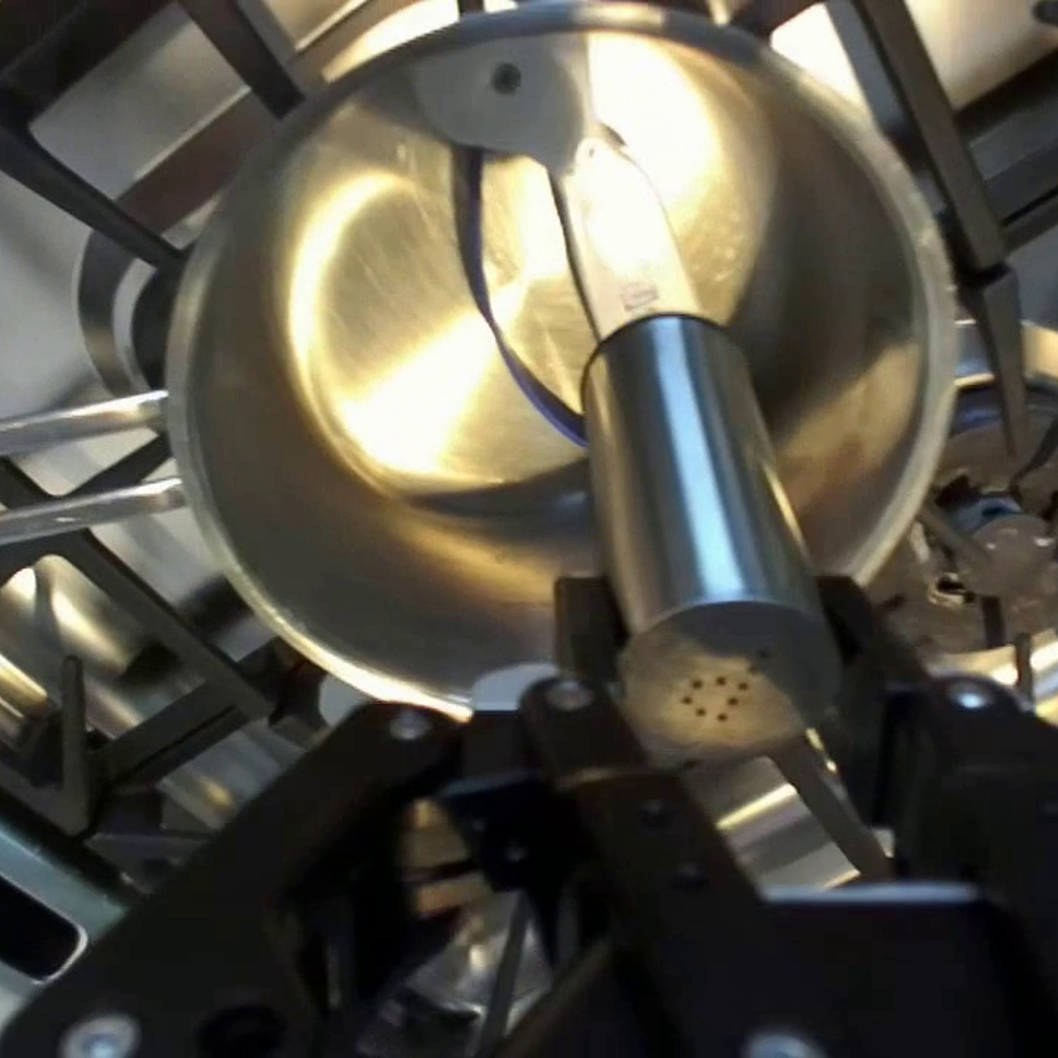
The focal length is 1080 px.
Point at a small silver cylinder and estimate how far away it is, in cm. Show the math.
Location: (726, 663)
Edges: (601, 551), (794, 521)
Apparent size = sqrt((794 - 601)**2 + (551 - 521)**2) = 195 px
Physical size ~ 3.0 cm
Distance from the camera = focal length * physical size / apparent size = 1080 * 3.0 / 195 = 16.6 cm
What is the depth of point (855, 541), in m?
0.260
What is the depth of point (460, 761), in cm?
12.0
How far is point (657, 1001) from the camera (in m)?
0.076
